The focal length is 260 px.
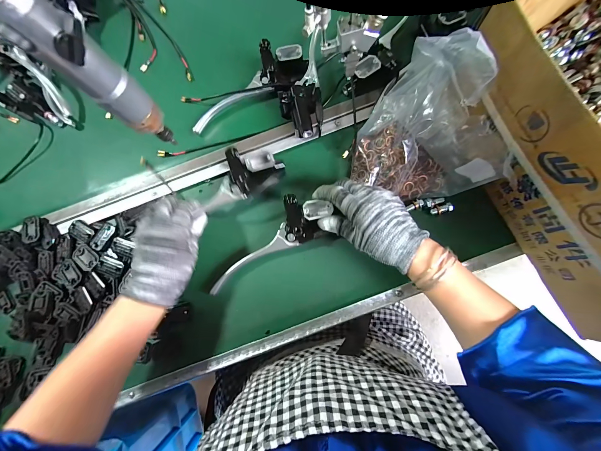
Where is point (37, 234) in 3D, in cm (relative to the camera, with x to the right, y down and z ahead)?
(-39.6, 1.4, 38.7)

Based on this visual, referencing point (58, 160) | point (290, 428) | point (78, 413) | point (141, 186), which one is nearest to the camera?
point (290, 428)

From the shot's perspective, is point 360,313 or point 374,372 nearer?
point 374,372

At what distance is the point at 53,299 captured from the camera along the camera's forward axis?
36.9 cm

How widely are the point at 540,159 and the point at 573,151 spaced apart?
28 mm

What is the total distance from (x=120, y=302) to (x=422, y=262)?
342 millimetres

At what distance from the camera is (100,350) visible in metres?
0.273

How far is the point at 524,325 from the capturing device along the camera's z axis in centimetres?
25.2

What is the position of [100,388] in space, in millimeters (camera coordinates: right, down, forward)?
(-208, 170, 267)

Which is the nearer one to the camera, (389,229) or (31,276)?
(389,229)

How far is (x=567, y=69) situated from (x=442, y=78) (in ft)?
0.645

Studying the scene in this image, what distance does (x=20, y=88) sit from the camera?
0.415 metres

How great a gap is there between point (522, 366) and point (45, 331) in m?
0.572

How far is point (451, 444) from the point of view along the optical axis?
0.558 feet

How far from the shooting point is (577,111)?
0.720 feet

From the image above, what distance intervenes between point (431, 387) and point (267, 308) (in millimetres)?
211

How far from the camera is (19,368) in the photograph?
1.196 feet

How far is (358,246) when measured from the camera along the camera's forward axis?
0.310 meters

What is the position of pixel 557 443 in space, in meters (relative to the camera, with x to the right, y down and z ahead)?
(0.160, 0.136, 0.160)

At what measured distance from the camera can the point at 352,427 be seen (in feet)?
0.588

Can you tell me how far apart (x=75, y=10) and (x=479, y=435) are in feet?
2.510

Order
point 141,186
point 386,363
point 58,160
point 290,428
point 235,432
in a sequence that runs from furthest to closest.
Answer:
point 58,160 > point 141,186 > point 386,363 > point 235,432 > point 290,428

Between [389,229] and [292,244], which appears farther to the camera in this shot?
[292,244]
